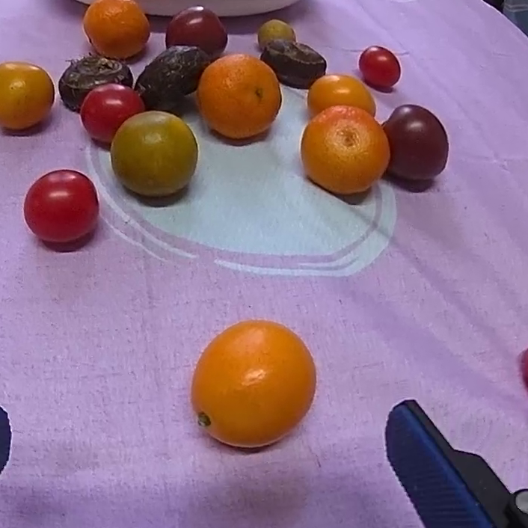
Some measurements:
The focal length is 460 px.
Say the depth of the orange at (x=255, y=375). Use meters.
0.123 m
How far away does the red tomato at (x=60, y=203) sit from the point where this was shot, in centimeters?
16.8 cm
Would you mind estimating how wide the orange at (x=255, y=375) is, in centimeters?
3.6 cm
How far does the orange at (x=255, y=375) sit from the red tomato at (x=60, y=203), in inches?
3.9 in
